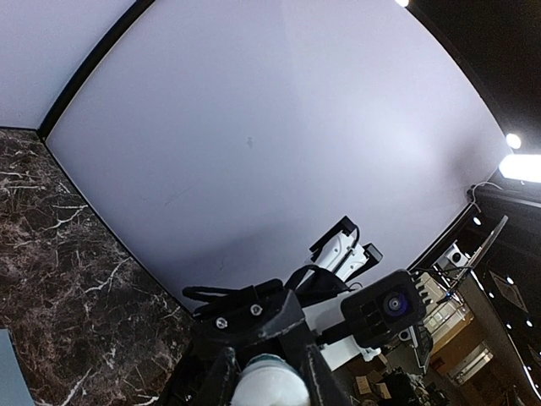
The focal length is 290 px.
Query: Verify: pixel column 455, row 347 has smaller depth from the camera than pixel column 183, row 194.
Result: no
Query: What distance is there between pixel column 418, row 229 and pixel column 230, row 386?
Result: 704 millimeters
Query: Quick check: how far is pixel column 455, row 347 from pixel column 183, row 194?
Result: 5382 millimeters
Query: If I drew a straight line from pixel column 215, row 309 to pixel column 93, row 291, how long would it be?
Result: 420 millimeters
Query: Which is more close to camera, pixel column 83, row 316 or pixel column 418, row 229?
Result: pixel column 83, row 316
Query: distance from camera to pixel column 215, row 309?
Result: 182 millimeters
